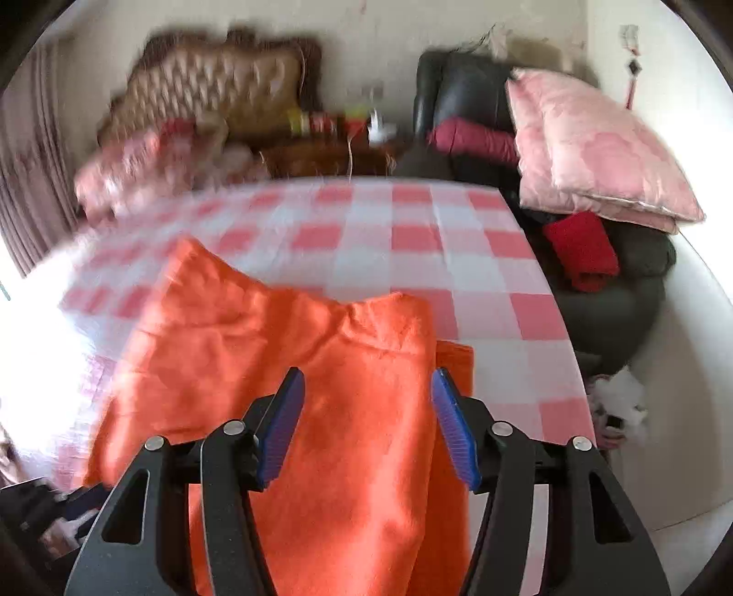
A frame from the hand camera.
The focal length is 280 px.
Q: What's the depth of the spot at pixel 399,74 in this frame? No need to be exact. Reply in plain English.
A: Relative to the camera, the spot at pixel 399,74 sits at a depth of 101 centimeters.
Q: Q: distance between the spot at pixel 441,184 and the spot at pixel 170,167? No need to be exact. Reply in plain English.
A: The actual distance between the spot at pixel 441,184 and the spot at pixel 170,167 is close to 121 centimeters.
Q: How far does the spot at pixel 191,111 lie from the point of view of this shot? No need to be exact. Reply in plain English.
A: The depth of the spot at pixel 191,111 is 116 centimeters.
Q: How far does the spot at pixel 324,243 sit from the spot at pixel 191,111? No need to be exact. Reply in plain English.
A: Going straight from the spot at pixel 191,111 to the spot at pixel 324,243 covers 173 centimeters.
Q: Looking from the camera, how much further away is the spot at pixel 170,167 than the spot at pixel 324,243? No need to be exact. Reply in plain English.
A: The spot at pixel 170,167 is farther from the camera than the spot at pixel 324,243 by 62 centimeters.
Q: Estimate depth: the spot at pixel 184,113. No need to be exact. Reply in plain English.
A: Looking through the camera, the spot at pixel 184,113 is about 117 centimeters away.
